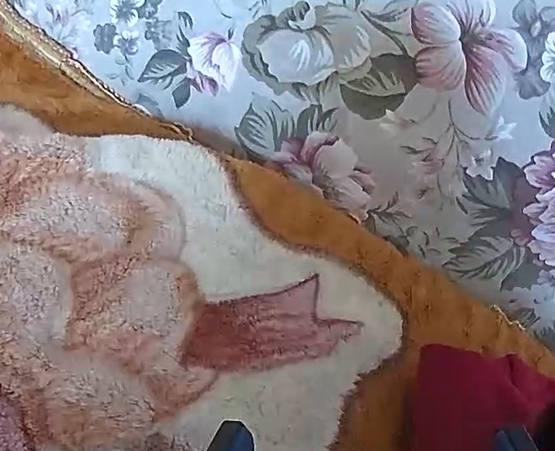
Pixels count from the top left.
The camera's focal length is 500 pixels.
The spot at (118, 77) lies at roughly 31.0 centimetres from the camera.
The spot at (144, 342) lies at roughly 19.9 centimetres from the camera.
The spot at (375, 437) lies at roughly 20.5 centimetres from the camera.
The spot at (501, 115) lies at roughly 24.7 centimetres from the camera.
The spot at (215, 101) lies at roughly 29.6 centimetres from the camera.
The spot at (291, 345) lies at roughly 22.4 centimetres from the camera.
